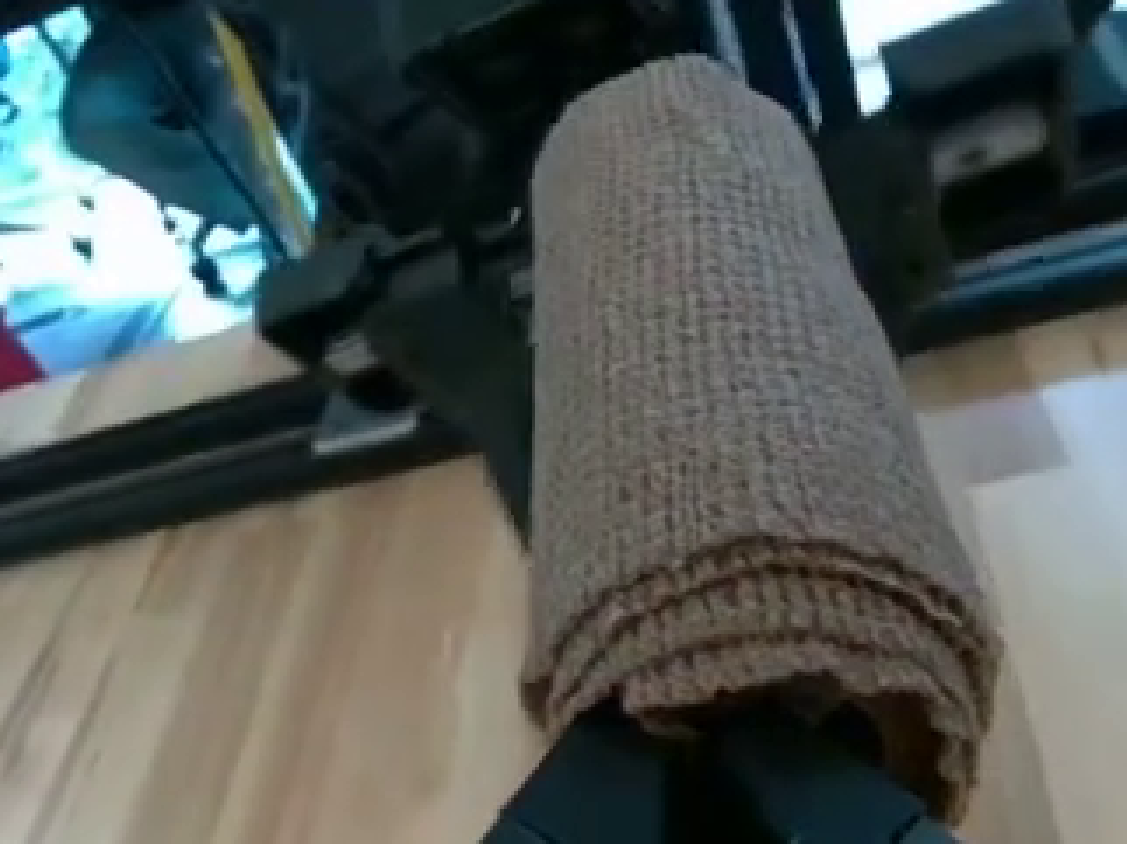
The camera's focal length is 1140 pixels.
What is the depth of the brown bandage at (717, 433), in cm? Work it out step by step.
Real size ≈ 4.1 cm
Edges: (535, 429), (923, 438)
Size in pixels = sqrt((923 - 535)^2 + (438 - 429)^2) = 388 px
Depth = focal length * real size / size in pixels = 1140 * 4.1 / 388 = 12.0 cm
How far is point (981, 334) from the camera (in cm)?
41.9
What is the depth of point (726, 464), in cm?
10.6
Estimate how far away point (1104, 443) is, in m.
0.36
